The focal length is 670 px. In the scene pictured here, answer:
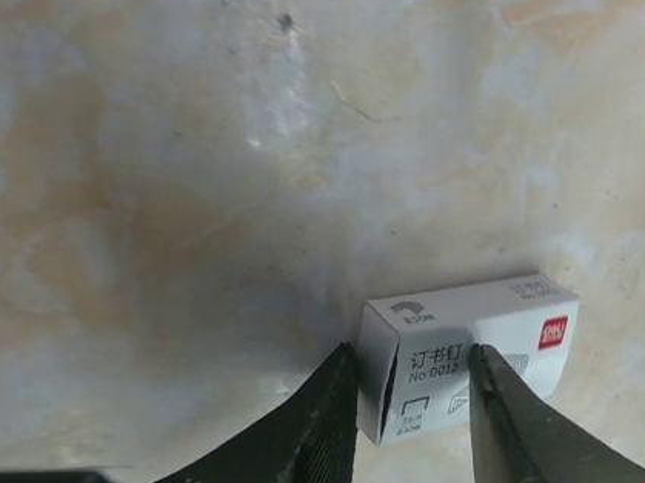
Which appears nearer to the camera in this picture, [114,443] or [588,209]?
[114,443]

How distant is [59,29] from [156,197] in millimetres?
29

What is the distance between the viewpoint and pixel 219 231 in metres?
0.124

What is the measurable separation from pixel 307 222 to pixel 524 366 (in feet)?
0.229

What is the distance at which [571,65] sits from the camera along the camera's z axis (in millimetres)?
144

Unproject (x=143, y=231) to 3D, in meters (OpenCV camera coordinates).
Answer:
(-0.030, -0.002, 0.118)

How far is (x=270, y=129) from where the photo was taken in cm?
12.0

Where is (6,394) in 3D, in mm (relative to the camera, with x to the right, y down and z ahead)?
(-53, 26, 120)

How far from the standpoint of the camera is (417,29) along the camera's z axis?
0.124 meters

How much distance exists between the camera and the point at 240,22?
0.361 feet

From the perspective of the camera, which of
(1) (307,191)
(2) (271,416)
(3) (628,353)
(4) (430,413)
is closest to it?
(2) (271,416)

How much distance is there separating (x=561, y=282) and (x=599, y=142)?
1.57 inches

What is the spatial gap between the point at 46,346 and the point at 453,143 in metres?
0.086

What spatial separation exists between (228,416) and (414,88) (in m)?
0.078

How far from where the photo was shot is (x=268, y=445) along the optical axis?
0.088m

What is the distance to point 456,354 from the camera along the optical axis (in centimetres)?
14.6

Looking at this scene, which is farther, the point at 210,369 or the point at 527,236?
the point at 527,236

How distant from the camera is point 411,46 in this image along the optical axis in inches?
4.92

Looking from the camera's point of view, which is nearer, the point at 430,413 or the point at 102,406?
the point at 102,406

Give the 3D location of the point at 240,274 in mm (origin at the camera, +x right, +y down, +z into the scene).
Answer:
(-15, 6, 130)

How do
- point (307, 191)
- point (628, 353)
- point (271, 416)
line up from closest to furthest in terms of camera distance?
point (271, 416) < point (307, 191) < point (628, 353)

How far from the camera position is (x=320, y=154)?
0.127m

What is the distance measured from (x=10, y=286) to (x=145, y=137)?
0.105 ft
